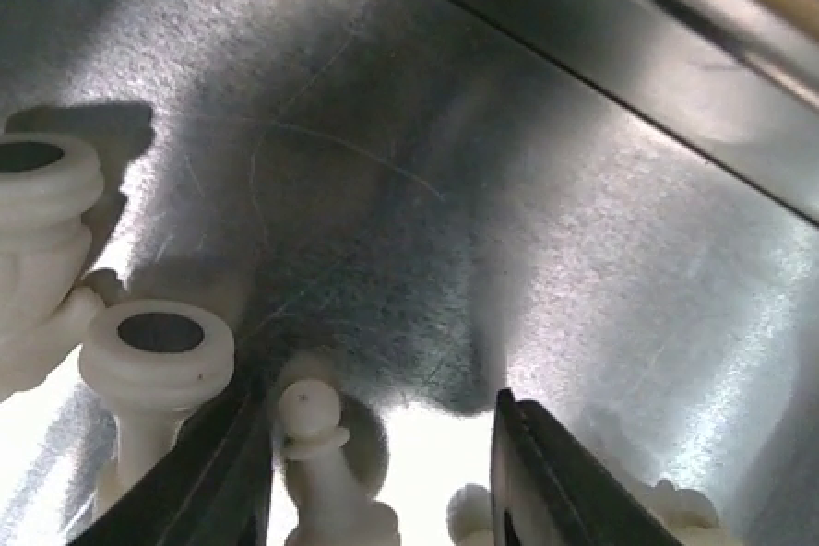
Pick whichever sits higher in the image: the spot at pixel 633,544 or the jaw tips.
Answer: the jaw tips
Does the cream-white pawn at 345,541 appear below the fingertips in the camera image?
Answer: yes
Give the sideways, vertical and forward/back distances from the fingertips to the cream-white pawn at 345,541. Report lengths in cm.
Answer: 0.5 cm left; 1.2 cm down; 0.7 cm back
